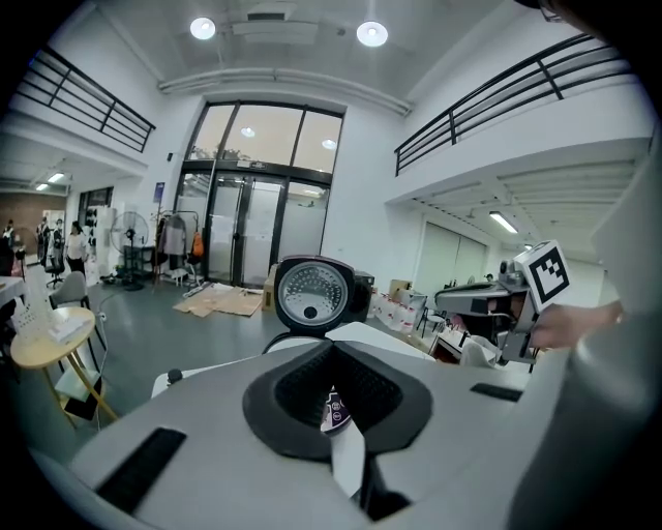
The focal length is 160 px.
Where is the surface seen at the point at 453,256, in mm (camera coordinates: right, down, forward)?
(3533, -250, 3883)

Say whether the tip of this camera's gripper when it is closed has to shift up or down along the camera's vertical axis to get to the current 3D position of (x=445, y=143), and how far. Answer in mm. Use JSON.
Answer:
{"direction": "up", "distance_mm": 1933}

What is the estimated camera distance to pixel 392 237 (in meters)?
3.30

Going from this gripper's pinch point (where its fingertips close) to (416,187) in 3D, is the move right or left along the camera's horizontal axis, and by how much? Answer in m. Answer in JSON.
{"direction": "right", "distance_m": 1.351}

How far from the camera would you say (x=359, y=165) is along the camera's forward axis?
2924mm

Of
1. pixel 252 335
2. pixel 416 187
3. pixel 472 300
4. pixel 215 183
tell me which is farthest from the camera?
pixel 215 183

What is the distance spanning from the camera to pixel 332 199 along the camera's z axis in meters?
2.99

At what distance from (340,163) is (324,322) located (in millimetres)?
3293

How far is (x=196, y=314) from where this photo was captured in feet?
5.84

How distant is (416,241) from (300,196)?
9.301ft

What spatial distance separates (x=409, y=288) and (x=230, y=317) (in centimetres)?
368.1

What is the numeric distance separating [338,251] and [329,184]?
4.705 ft

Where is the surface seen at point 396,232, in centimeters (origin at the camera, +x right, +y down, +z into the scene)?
(143.9, -72.3, 330.3)

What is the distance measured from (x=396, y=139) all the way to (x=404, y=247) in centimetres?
259.9

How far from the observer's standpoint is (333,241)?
3.11m

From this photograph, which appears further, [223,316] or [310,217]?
[310,217]

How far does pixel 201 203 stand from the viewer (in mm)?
2612

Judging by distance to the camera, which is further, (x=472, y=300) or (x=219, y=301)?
(x=219, y=301)

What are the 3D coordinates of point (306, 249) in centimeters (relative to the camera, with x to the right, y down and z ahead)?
(-54.1, -31.5, 329.4)

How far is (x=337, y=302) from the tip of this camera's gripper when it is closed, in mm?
428

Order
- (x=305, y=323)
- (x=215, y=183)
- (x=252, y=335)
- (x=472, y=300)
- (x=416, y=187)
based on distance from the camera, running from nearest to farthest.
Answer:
1. (x=472, y=300)
2. (x=305, y=323)
3. (x=252, y=335)
4. (x=416, y=187)
5. (x=215, y=183)

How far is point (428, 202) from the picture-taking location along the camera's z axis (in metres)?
3.08

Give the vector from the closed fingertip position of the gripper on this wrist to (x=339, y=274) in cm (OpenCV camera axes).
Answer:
(1.7, -2.1, 38.9)

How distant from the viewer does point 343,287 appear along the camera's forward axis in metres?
0.51

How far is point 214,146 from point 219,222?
1.78 m

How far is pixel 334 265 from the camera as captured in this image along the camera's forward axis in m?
0.49

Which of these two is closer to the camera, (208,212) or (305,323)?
(305,323)
